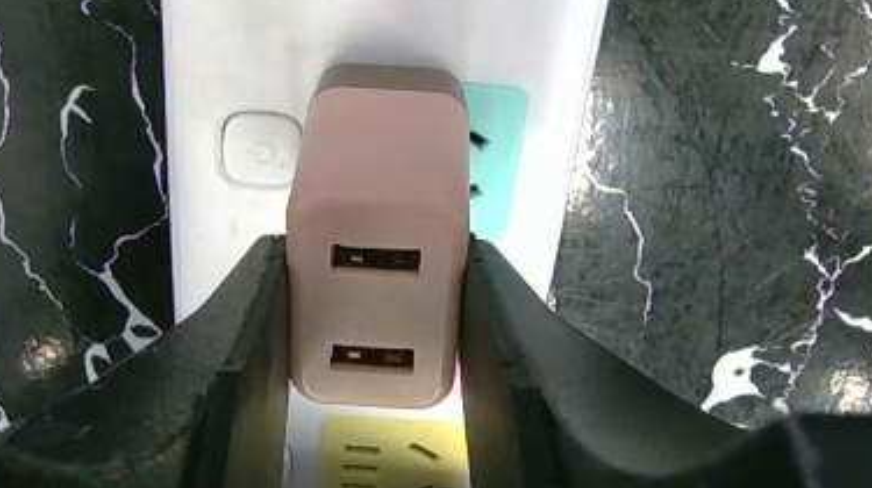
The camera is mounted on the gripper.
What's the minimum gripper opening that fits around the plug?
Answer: about 1 inch
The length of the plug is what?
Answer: about 2 inches
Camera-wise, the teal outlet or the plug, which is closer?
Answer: the plug
